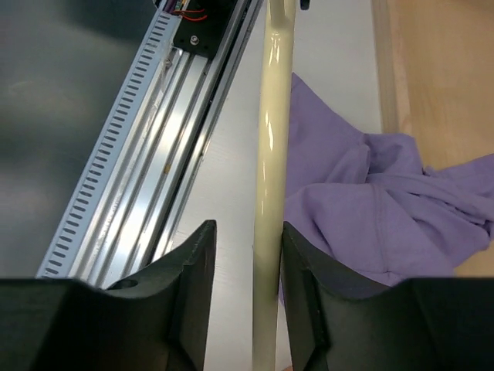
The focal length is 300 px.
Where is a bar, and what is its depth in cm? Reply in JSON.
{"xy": [272, 116], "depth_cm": 12.4}
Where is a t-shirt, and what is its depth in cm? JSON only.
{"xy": [370, 209], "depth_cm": 33.3}
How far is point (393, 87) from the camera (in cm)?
41.5
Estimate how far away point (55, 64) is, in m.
0.471
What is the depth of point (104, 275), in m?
0.406
